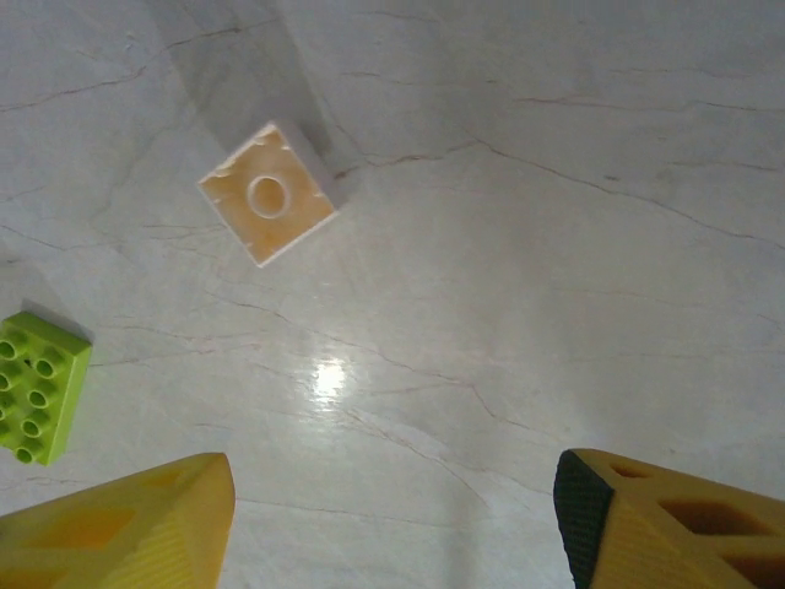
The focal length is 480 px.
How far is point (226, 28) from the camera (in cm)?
14.8
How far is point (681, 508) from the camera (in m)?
0.070
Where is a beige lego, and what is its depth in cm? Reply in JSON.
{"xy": [268, 190], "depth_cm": 14.3}
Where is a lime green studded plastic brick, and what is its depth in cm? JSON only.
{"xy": [44, 361], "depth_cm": 18.3}
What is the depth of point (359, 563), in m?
0.217
